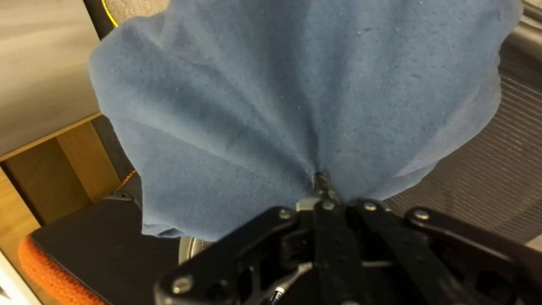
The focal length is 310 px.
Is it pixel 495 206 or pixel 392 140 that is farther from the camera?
pixel 495 206

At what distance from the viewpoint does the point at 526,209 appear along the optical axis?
0.685 m

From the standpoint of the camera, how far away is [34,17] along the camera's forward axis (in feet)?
3.750

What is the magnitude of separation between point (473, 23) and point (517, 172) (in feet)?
2.289

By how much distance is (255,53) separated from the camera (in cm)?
15.1

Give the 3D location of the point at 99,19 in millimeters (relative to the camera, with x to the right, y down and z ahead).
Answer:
(-760, -587, 1370)

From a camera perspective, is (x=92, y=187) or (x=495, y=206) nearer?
(x=495, y=206)

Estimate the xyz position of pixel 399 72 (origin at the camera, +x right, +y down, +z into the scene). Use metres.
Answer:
(0.055, -0.035, 0.134)

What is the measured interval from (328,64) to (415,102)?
0.042 meters

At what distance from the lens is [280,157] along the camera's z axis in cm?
15.6

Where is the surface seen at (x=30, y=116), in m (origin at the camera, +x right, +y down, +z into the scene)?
(-0.888, -0.133, 1.143)

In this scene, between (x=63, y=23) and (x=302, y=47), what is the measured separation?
1.444 meters

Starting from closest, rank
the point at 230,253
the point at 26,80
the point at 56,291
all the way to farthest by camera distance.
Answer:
the point at 230,253
the point at 56,291
the point at 26,80

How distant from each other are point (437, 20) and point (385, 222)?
0.282 ft

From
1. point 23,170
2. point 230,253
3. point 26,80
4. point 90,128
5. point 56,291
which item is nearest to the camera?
point 230,253

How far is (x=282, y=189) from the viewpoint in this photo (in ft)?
0.518

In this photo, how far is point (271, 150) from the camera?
0.156 meters

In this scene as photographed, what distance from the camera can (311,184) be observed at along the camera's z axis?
15.4cm

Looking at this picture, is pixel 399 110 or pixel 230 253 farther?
pixel 399 110

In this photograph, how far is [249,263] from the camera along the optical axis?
0.327 ft

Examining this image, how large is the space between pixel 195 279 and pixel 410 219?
0.080m

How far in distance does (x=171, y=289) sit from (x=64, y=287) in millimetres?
789

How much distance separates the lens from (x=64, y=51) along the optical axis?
4.053 feet
